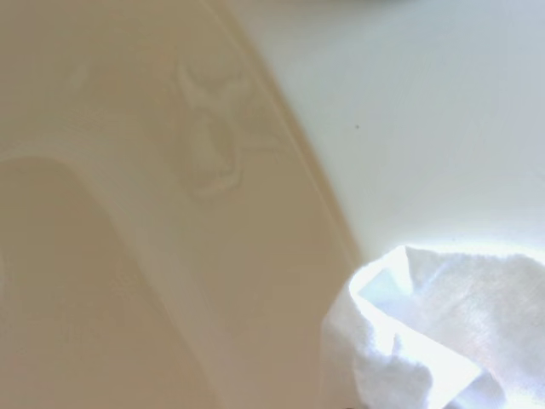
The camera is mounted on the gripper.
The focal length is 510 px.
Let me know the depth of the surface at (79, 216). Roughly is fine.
22 centimetres
